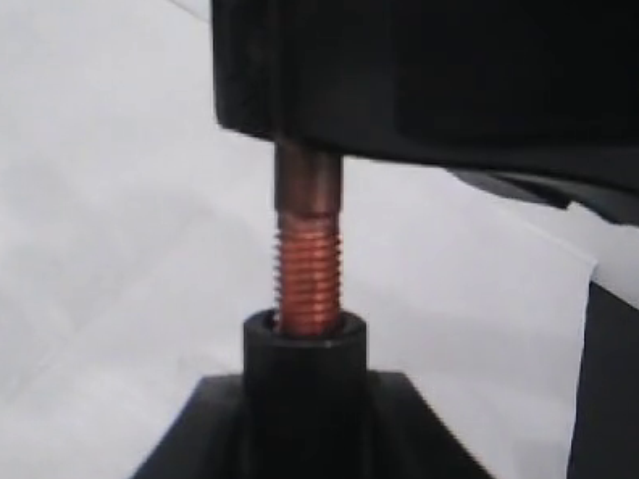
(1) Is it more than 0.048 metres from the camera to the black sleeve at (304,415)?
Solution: Yes
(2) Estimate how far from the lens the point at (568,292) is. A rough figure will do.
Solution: 0.63 metres
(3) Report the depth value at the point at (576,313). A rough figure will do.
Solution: 0.62 metres
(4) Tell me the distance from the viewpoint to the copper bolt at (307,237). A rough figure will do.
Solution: 0.10 metres
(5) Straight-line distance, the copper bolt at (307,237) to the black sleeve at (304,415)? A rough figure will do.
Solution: 0.02 metres
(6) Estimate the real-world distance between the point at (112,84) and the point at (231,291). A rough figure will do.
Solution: 0.20 metres
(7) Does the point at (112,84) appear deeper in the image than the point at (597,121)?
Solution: Yes
